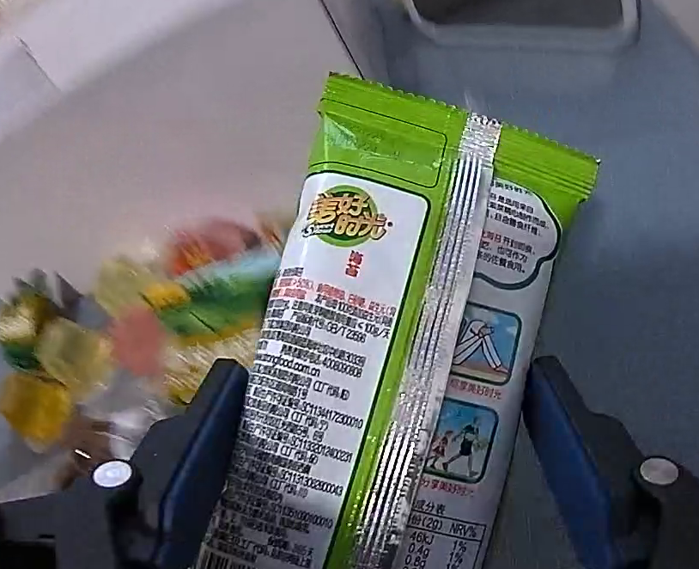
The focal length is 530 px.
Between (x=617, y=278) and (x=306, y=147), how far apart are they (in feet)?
0.452

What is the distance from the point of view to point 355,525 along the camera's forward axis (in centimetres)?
10.2

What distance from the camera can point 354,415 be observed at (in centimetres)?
10.8

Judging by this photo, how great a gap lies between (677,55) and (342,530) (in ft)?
0.861

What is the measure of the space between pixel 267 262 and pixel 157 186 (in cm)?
7.6

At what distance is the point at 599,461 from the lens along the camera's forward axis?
0.079m

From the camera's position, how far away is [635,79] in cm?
21.8

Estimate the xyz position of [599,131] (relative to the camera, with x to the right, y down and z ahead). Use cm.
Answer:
(11.2, -6.7, 21.1)

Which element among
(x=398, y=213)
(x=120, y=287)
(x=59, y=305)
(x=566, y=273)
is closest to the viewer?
(x=398, y=213)

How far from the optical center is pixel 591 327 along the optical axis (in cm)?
17.1

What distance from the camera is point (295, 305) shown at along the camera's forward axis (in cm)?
11.5

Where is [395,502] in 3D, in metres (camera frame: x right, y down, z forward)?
(0.009, 0.046, 0.103)

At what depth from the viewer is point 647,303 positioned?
0.541 feet

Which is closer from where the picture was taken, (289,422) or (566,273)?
(289,422)

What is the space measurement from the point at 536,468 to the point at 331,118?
0.123 metres

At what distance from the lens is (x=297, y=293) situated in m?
0.116

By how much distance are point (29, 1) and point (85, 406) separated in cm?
51.3

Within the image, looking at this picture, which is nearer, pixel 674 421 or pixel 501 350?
pixel 501 350

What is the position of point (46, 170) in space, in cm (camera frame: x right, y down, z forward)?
(-14.6, -5.1, 21.9)

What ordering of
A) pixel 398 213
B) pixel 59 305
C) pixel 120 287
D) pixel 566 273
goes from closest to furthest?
pixel 398 213
pixel 566 273
pixel 120 287
pixel 59 305

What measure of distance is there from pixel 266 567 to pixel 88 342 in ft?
0.638

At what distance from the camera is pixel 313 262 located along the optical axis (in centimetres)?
11.8

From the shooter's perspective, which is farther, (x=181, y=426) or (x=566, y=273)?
(x=566, y=273)
